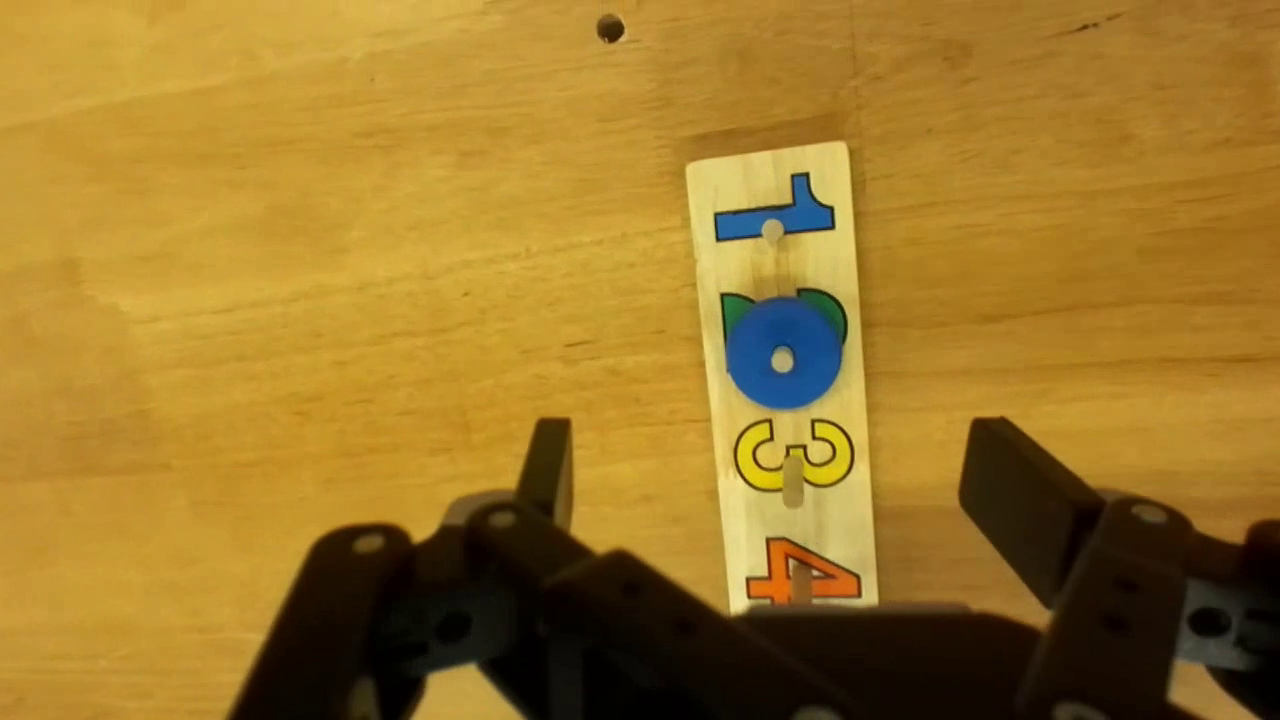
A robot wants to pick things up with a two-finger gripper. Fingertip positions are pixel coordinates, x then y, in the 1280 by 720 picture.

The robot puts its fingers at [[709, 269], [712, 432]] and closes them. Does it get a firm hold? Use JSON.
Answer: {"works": false, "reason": "slips"}

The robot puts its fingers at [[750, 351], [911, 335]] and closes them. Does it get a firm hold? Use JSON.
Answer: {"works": false, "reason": "finger_hits_object"}

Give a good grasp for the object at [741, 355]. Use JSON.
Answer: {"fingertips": [[699, 343], [871, 356]]}

